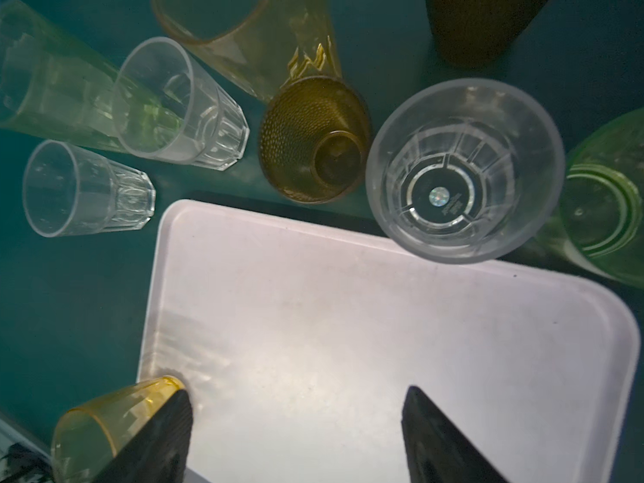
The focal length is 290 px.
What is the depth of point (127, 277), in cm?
34.9
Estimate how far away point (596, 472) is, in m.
0.18
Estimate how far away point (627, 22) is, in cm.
18.0
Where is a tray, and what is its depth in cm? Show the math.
Location: (300, 320)
Edges: (142, 344), (617, 436)
Size in pixels = √((617 - 142)² + (436 - 344)²) = 484 px
Physical size ≈ 39.6 cm
Depth = focal length · physical size / size in pixels = 290 · 39.6 / 484 = 23.7 cm
